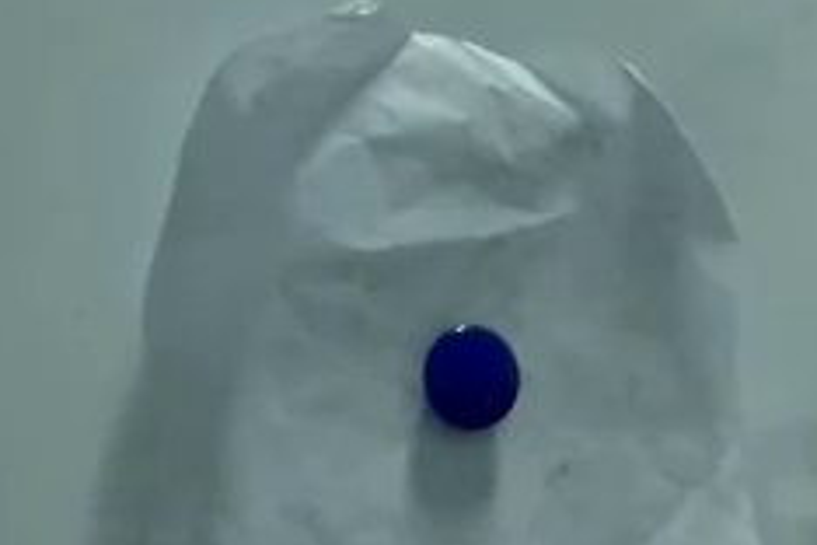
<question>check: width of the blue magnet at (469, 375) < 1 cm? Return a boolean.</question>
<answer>False</answer>
